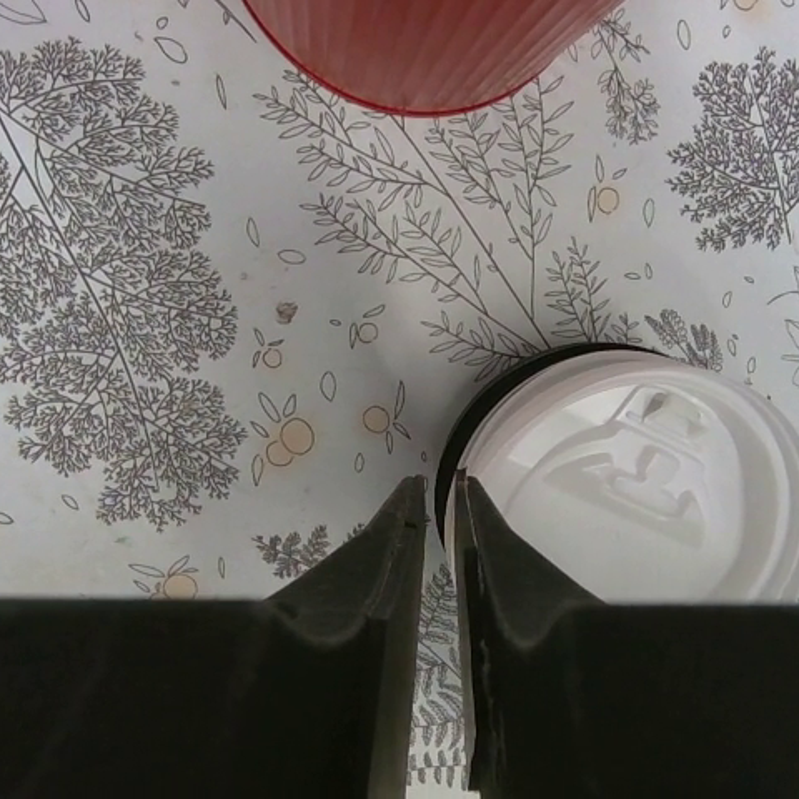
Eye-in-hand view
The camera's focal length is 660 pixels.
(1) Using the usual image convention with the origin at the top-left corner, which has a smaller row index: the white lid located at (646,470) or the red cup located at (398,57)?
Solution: the red cup
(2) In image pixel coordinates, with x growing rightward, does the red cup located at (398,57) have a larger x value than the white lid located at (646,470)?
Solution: no
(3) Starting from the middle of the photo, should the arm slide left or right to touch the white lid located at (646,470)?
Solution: right
